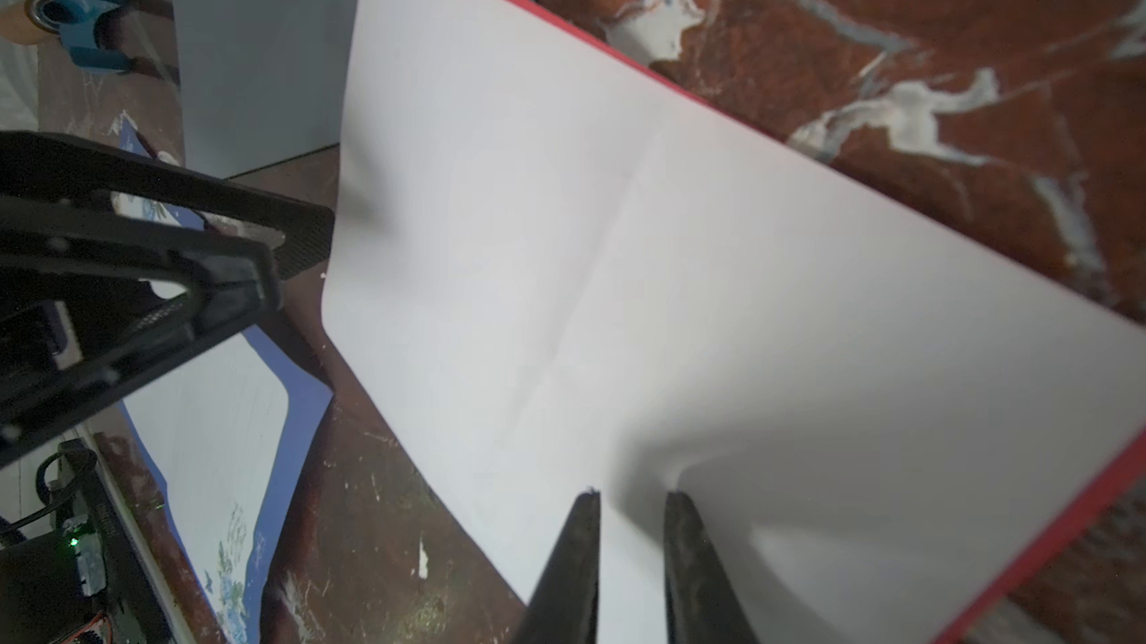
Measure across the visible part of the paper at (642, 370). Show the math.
Physical size ≈ 17.7 cm
Edge pixels: (338, 212), (1010, 561)
Size in the image = sqrt((1010 - 338)^2 + (561 - 212)^2) = 757 px
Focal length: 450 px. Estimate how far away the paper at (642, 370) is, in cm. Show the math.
Distance = focal length * physical size / size in the image = 450 * 17.7 / 757 = 10.5 cm
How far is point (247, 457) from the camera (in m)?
0.184
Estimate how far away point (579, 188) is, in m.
0.100
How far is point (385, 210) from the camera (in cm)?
13.2
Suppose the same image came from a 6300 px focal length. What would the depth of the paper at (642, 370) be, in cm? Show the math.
Distance = focal length * physical size / size in the image = 6300 * 17.7 / 757 = 147.3 cm
